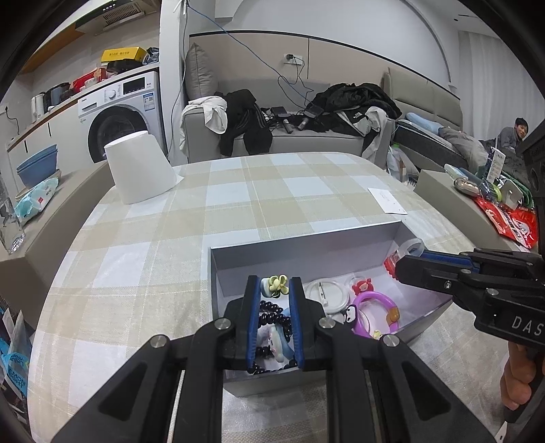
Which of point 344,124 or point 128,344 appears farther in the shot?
point 344,124

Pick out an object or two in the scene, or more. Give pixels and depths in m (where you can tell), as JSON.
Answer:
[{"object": "black bead bracelet", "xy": [269, 317]}, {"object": "white upturned paper cup", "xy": [140, 170], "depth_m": 0.308}, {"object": "white paper slip", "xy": [387, 201], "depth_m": 0.341}, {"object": "small yellow-green flower clip", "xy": [278, 285], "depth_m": 0.126}, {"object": "purple ring toy", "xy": [375, 307]}, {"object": "open grey jewelry box", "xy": [307, 245], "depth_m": 0.169}]

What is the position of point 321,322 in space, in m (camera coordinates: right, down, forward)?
(0.020, 0.036, 0.078)

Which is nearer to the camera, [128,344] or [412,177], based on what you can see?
[128,344]

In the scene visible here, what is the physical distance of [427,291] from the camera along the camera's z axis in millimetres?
148

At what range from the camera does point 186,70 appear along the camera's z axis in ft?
3.079

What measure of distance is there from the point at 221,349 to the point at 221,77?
1807 millimetres

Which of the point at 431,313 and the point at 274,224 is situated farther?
the point at 274,224

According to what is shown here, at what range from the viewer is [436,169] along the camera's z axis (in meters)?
1.342

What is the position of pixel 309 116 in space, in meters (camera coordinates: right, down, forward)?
(0.228, -0.725, 1.146)

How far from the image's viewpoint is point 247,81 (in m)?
1.313

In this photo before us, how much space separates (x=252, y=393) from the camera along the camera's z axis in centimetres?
11.2

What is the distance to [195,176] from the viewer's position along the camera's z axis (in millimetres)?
413

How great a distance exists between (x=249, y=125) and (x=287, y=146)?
0.260 m

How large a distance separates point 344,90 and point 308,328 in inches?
62.31

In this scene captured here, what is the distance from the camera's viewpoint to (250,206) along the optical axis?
31.6 centimetres

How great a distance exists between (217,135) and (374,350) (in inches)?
44.04

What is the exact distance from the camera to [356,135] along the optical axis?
1204mm
